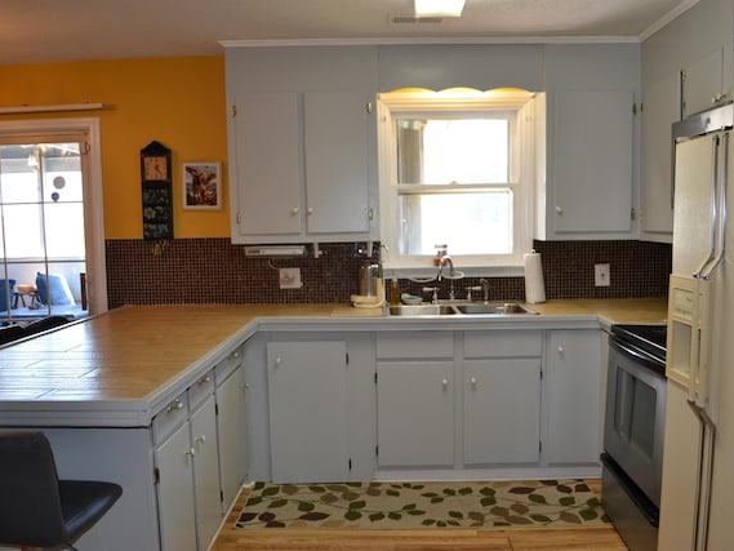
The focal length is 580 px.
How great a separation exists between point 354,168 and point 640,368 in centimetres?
171

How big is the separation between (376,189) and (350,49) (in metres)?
0.75

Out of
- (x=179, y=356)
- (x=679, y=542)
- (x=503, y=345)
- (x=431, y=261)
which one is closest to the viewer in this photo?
(x=679, y=542)

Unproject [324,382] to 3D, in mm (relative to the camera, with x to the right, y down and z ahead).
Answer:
(-219, 554, 2992)

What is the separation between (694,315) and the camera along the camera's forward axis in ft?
5.49

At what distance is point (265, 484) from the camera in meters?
3.04

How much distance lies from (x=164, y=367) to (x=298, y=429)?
1136 millimetres

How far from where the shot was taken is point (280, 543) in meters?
2.51

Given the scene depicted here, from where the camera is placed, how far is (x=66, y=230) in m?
3.56

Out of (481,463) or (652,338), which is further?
(481,463)

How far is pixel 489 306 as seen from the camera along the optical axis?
334cm

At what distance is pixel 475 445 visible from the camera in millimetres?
3005

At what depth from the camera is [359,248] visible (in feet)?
11.3

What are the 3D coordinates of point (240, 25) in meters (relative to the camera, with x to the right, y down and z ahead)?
(-0.62, -1.23, 2.84)

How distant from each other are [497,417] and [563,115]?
1.65 m

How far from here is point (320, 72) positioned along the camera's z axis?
308 centimetres

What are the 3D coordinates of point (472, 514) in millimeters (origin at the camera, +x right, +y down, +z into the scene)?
(497, 1119, 2696)

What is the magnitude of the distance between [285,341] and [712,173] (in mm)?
2058

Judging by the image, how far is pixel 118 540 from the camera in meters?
1.83

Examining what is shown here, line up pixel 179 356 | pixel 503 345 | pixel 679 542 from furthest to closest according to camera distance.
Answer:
pixel 503 345, pixel 179 356, pixel 679 542

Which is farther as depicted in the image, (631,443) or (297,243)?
(297,243)

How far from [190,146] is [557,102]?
2.12m

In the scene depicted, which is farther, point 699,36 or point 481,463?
point 481,463
